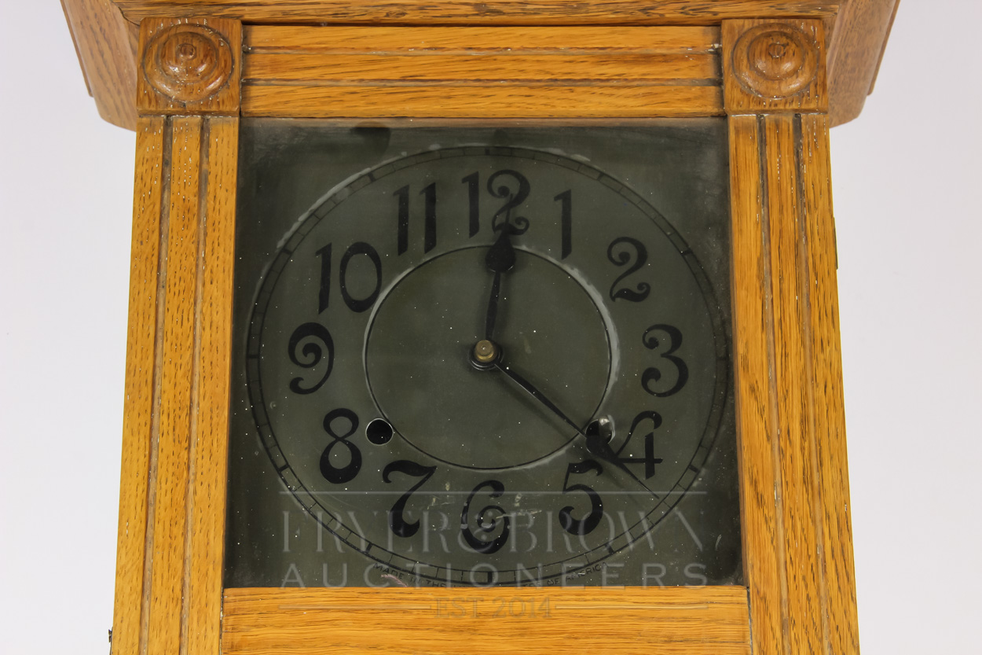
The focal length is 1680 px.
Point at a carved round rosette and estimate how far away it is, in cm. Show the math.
Position in the image: (774, 61)
Opposite edges: (733, 59), (817, 62)
Span in the image = sqrt((817 - 733)^2 + (62 - 59)^2) = 84 px
Actual span: about 3.5 cm
Distance = focal length * actual span / span in the image = 1680 * 3.5 / 84 = 70.0 cm
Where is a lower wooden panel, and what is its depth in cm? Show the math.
Position in the image: (485, 622)
Opposite edges: (226, 622), (749, 622)
Span in the image = 749 - 226 = 523 px
Actual span: about 20.2 cm
Distance = focal length * actual span / span in the image = 1680 * 20.2 / 523 = 64.9 cm
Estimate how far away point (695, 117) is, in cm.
69.4
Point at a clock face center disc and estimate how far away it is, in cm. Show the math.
Position in the image: (467, 392)
Opposite edges: (365, 361), (609, 357)
Span in the image = sqrt((609 - 365)^2 + (361 - 357)^2) = 244 px
Actual span: about 9.9 cm
Distance = focal length * actual span / span in the image = 1680 * 9.9 / 244 = 68.2 cm
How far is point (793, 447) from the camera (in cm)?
65.9
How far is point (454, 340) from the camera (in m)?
0.682
